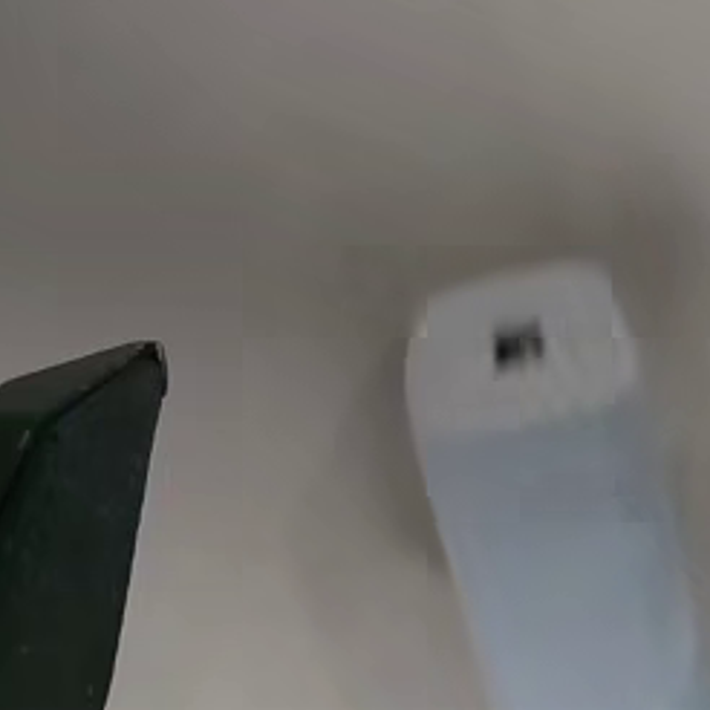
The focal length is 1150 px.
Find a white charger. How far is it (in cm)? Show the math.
Position in the image: (526, 399)
Opposite edges: (453, 573), (675, 521)
Size in the image = sqrt((675 - 453)^2 + (573 - 521)^2) = 228 px
Real size: about 2.1 cm
Distance from the camera = focal length * real size / size in the image = 1150 * 2.1 / 228 = 10.6 cm
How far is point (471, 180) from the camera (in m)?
0.12
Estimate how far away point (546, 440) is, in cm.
9.9
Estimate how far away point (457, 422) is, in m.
0.10
